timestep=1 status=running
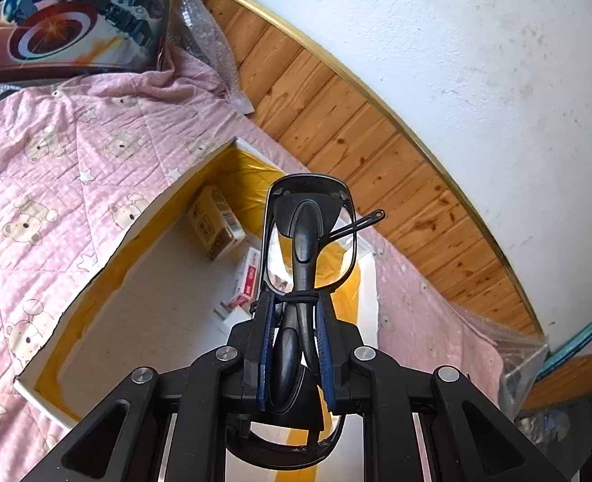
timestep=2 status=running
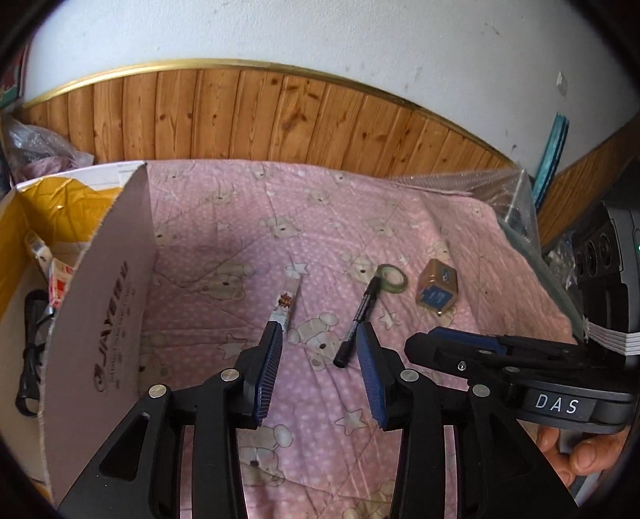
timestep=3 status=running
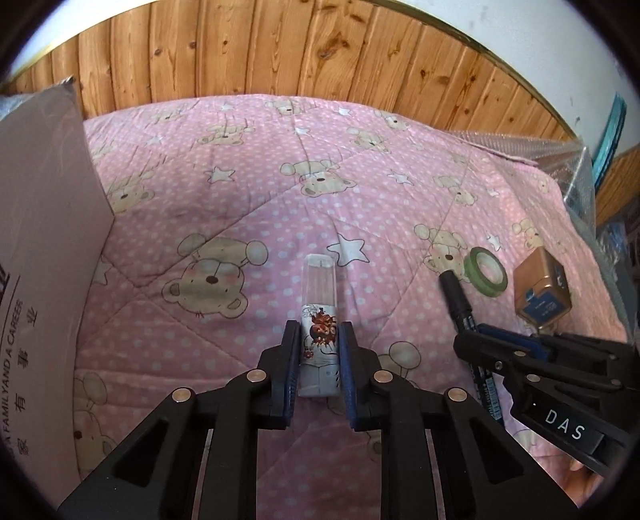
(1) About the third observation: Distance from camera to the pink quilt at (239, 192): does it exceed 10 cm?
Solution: Yes
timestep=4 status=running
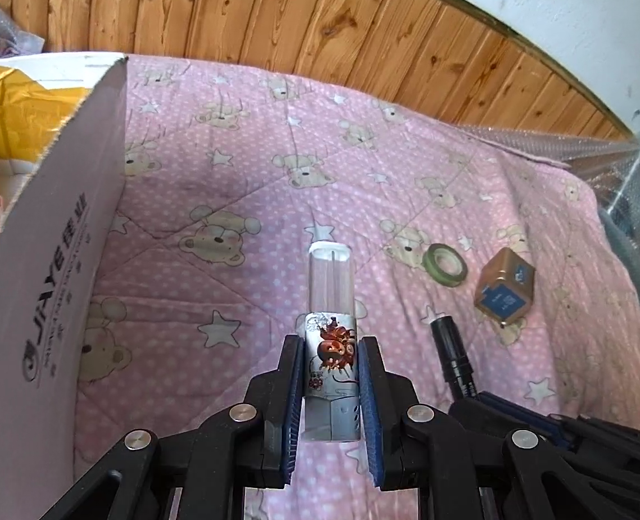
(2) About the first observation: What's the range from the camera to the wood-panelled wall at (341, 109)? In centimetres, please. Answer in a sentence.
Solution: By my estimate, the wood-panelled wall at (341, 109) is 54.7 cm from the camera.
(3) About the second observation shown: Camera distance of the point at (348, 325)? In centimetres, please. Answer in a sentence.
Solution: The camera sees the point at (348, 325) at a depth of 26.0 cm.
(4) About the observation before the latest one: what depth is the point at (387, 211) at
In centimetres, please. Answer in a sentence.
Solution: The point at (387, 211) has a depth from the camera of 20.1 cm.
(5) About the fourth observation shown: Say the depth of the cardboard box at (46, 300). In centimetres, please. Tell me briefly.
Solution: The cardboard box at (46, 300) sits 12.1 cm from the camera.
